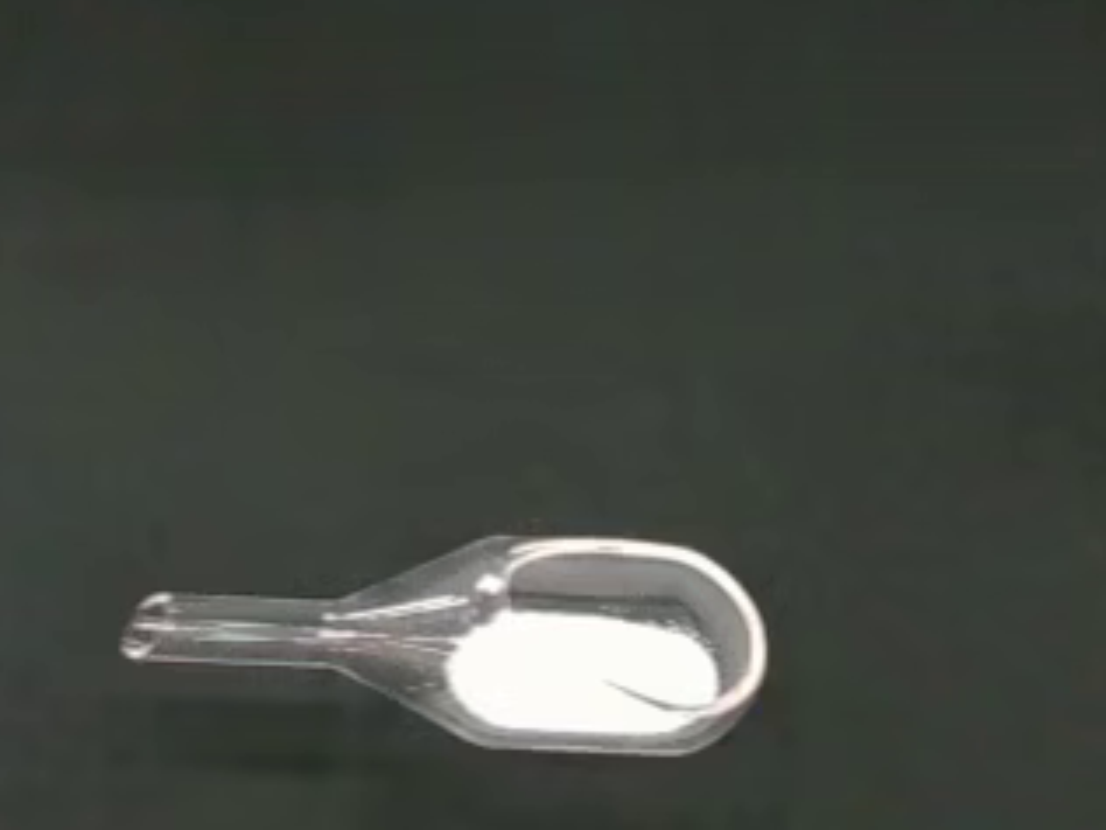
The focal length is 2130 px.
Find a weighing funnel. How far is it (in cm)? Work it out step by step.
Pixel: (554, 646)
Edge pixels: (128, 627), (764, 652)
Size in pixels = √((764 − 128)² + (652 − 627)²) = 636 px
True size ≈ 10.8 cm
Depth = focal length × true size / size in pixels = 2130 × 10.8 / 636 = 36.2 cm
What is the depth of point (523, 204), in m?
0.427
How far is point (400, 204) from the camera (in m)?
0.426
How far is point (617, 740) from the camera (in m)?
0.361
